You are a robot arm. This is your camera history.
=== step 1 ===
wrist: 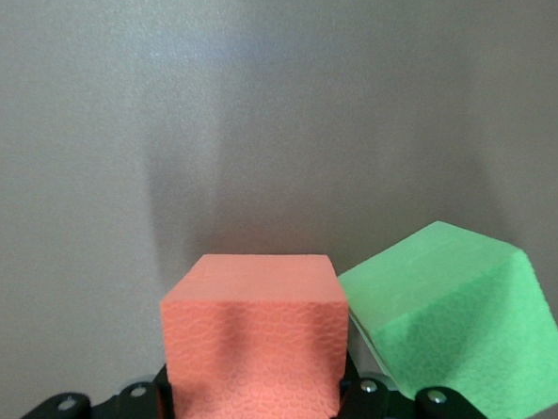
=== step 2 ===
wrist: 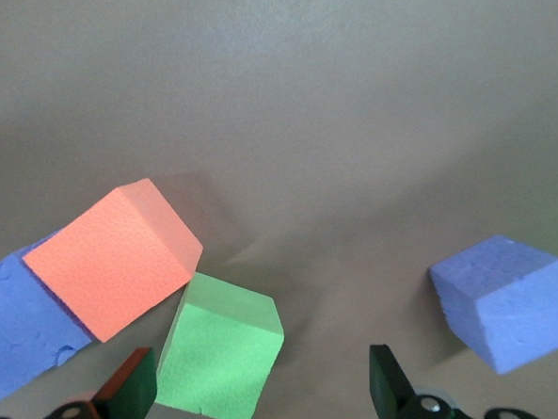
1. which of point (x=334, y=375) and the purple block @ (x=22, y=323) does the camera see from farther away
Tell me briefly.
Point (x=334, y=375), it's more distant.
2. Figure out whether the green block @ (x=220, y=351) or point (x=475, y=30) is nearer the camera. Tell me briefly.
I'd say the green block @ (x=220, y=351).
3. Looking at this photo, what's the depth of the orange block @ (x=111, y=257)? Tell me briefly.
It's about 7.2 inches away.
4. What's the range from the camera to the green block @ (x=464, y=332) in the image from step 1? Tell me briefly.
It's roughly 4.8 inches from the lens.
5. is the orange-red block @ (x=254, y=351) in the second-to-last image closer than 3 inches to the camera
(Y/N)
N
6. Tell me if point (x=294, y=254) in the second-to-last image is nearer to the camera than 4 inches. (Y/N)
N
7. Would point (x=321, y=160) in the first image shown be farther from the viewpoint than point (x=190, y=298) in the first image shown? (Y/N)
Y
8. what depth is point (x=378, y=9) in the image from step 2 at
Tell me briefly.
9.2 inches.
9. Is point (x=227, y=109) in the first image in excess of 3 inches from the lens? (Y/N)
Y
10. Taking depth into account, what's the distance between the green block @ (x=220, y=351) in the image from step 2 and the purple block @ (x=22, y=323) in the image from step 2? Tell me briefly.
4.0 inches
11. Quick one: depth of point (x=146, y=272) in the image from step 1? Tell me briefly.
6.8 inches or so.
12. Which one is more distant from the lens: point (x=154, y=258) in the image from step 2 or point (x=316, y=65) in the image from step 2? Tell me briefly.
Point (x=316, y=65) in the image from step 2, by depth.
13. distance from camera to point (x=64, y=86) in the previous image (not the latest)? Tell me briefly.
It's 6.3 inches away.
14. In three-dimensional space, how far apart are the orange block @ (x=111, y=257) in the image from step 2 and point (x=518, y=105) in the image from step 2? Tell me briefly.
The distance is about 11.0 inches.
